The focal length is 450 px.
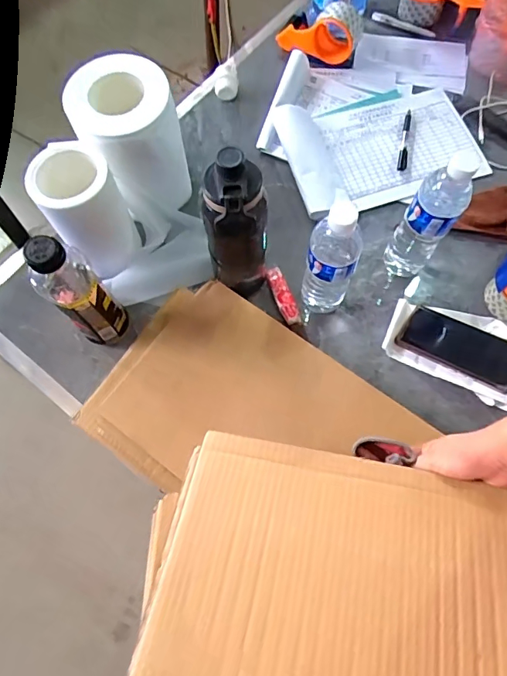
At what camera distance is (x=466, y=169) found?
0.53 metres

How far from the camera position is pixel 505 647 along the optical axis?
379 millimetres

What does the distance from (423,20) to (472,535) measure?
940 millimetres

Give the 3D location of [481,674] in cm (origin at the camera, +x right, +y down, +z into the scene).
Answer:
(18.7, 27.6, 37.2)

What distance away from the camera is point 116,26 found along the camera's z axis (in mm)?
1494

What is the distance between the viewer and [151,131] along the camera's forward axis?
599mm

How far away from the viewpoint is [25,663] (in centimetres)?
93.1

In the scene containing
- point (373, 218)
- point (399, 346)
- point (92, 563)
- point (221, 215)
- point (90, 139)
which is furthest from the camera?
point (92, 563)

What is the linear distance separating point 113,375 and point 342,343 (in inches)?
13.22

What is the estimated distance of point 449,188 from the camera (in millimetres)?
549

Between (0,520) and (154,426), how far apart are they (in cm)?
65.3

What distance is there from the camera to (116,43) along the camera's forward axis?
1.52m

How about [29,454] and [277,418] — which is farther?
[29,454]

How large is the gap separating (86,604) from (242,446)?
2.435 feet

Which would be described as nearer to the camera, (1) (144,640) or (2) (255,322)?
(1) (144,640)

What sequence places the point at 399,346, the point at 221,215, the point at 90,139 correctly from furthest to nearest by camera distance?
the point at 399,346 > the point at 90,139 > the point at 221,215

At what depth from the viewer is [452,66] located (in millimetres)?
875

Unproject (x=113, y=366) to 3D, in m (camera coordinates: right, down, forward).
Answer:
(-0.206, 0.042, 0.668)

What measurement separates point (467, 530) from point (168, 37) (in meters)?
1.61

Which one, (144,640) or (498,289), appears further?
(498,289)

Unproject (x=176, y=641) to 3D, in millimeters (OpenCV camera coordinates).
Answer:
(-67, 266, 397)

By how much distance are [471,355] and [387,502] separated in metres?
0.57

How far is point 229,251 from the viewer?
567 mm
